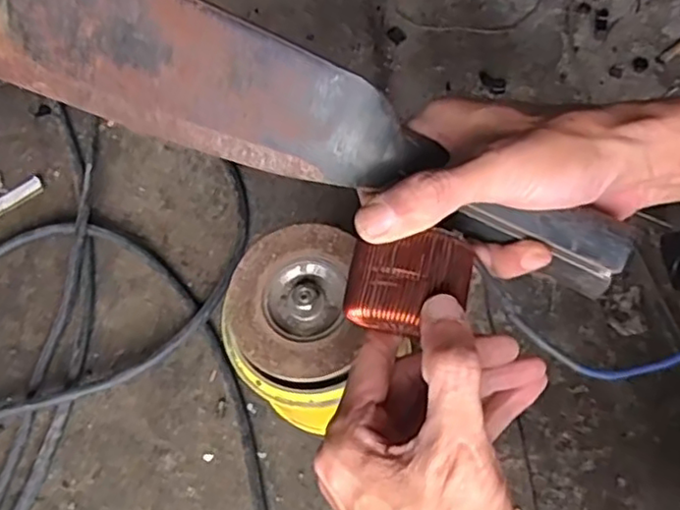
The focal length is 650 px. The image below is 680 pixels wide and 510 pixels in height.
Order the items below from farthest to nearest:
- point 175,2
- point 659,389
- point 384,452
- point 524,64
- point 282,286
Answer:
point 524,64, point 659,389, point 282,286, point 175,2, point 384,452

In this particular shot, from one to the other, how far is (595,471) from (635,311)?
167 mm

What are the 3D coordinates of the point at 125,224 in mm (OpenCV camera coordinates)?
(-234, -34, 709)

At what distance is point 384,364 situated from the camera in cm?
28.2

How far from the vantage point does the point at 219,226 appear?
695mm

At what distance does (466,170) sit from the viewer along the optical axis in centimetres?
25.3

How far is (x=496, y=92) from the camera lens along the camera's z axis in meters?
0.777

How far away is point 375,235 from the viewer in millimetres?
254

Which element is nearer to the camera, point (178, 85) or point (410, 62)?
point (178, 85)

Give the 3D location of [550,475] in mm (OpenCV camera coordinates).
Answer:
(201, 210, 630)

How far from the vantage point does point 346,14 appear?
786 mm

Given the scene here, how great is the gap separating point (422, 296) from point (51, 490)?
1.679ft

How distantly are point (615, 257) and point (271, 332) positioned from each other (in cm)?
18.2

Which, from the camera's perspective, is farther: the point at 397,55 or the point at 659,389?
the point at 397,55

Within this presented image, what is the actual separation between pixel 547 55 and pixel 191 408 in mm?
586

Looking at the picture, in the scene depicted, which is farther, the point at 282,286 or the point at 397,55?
the point at 397,55

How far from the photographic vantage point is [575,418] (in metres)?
0.647

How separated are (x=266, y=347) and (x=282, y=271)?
45mm

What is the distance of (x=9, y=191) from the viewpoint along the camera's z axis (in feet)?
2.416

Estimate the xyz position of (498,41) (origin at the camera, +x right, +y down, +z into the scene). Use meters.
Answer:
(0.198, -0.266, 0.799)

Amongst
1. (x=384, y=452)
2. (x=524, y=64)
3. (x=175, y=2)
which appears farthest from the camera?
(x=524, y=64)

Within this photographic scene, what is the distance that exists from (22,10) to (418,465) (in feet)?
1.008

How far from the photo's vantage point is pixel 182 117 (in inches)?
13.35
